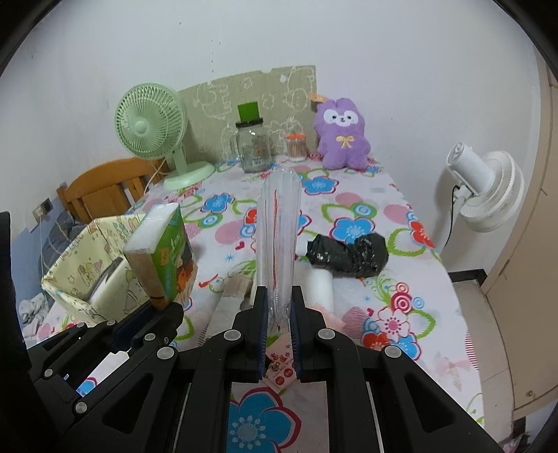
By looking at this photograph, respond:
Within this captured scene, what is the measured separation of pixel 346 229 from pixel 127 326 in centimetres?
30.5

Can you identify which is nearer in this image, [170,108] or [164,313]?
[164,313]

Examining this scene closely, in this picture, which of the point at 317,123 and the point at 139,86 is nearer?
the point at 139,86

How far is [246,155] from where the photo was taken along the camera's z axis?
51.5cm

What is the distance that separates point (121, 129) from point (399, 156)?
0.83 meters

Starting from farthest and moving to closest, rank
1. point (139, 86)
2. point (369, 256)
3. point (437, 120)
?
point (437, 120) → point (139, 86) → point (369, 256)

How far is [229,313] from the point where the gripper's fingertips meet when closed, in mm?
107

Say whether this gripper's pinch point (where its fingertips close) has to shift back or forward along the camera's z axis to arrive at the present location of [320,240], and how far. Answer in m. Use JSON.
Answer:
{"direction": "forward", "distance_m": 0.108}

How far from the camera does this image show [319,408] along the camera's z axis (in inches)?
5.51

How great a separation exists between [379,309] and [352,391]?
0.612 feet

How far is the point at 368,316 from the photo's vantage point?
0.20m

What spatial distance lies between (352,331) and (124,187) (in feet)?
3.34

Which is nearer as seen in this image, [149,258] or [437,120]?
[149,258]

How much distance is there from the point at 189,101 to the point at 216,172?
271 mm

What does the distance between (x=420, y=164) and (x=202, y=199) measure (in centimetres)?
69.1

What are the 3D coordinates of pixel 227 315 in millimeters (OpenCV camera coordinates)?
(-52, 80, 211)

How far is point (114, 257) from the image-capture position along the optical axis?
12.46 inches

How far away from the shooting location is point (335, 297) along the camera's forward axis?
23.1 cm

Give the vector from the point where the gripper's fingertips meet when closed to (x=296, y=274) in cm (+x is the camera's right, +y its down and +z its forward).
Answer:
(2.0, 0.3, 10.8)

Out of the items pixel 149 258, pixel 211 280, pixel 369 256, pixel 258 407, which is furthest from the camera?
pixel 211 280

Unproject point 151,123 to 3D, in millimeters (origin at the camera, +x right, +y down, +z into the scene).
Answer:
(-300, -275, 394)

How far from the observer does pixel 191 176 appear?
565 mm

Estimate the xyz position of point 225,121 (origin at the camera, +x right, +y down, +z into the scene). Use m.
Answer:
(-0.163, -0.373, 0.594)

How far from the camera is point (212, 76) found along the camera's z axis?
49.7cm

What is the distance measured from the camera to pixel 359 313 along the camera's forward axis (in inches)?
8.20

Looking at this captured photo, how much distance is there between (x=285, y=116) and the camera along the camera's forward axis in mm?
569

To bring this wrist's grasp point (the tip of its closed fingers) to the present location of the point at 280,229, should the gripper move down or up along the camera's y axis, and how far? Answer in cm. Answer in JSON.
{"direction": "up", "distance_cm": 4.2}
